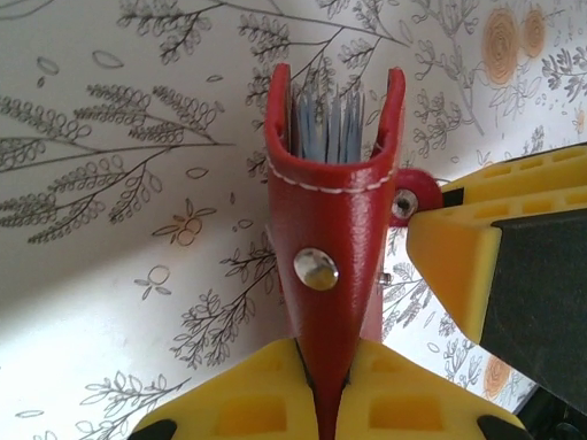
Is pixel (563,256) in excess of 0.17 meters from the lens? True or false? Answer: False.
Which is the far one, pixel (25,4) or the card holder located at (331,226)? Answer: Pixel (25,4).
I'm wondering how far pixel (563,256) is from the card holder located at (331,226). Answer: 0.076 meters.
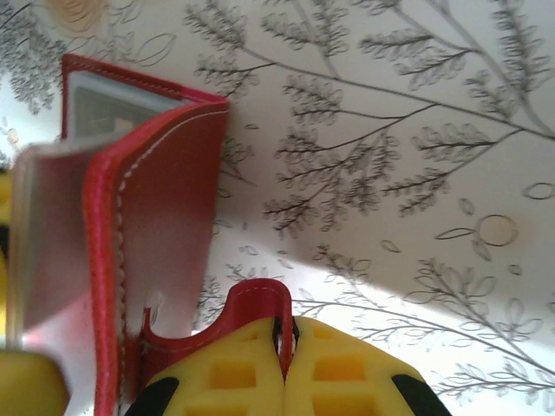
Is pixel (519,301) in excess of 0.05 meters from the lens? True or false? Answer: True.
I'm wondering how far pixel (430,336) is from the stitched red card holder located at (165,217). Answer: 0.086 meters.
